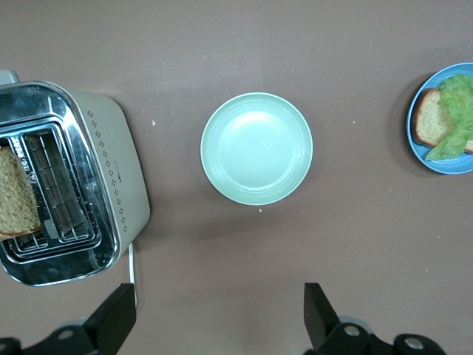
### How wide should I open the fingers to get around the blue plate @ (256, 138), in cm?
I'd put it at 19.9cm.

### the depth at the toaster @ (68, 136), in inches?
About 13.1in from the camera.

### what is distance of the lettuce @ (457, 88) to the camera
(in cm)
I'd estimate 49.5cm.

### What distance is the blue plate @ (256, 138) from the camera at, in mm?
520mm, roughly.

